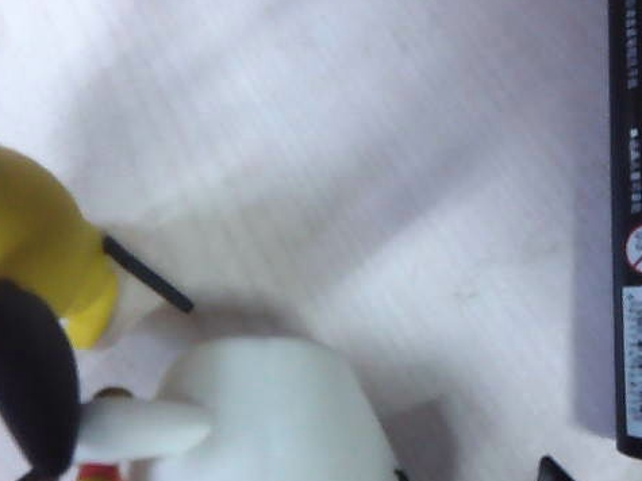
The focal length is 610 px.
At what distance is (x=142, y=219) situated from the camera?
0.460ft

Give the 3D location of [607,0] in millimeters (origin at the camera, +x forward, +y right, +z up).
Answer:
(133, 64, 53)

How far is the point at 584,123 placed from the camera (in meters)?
0.131

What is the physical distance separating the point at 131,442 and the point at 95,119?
0.085 metres

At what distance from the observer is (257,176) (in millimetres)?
138

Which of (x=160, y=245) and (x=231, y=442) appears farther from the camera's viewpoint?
(x=160, y=245)

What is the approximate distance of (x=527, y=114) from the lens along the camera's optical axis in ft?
0.434

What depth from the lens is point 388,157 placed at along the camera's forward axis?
13.5 centimetres

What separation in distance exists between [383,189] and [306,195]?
0.67 inches

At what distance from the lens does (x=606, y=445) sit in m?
0.123

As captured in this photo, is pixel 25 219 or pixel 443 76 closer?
pixel 25 219

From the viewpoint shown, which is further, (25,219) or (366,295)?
(366,295)

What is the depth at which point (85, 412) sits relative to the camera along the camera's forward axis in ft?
0.273

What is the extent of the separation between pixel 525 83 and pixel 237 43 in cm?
6.6

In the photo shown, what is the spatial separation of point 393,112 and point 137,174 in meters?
0.060

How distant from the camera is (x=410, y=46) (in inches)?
5.40

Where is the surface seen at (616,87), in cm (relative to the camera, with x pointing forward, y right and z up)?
(12.1, 6.0, 3.1)

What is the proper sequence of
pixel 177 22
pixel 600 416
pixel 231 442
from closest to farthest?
1. pixel 231 442
2. pixel 600 416
3. pixel 177 22

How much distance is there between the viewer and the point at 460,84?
0.135 meters

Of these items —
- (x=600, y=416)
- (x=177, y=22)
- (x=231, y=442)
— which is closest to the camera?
(x=231, y=442)

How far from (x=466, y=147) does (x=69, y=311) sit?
87mm

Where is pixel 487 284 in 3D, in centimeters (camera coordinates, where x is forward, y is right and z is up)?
(12.9, 3.5, -0.9)

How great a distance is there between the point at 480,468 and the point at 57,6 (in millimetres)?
141
